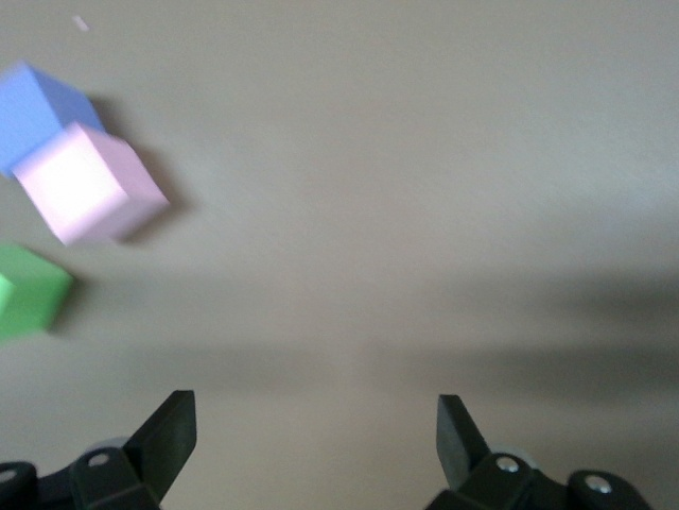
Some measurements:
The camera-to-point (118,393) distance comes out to 36.7cm.
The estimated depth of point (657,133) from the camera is 31.4cm.
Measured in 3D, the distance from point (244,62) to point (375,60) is 10.7cm.
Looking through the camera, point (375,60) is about 32.8cm away.
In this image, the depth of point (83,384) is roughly 36.9cm.
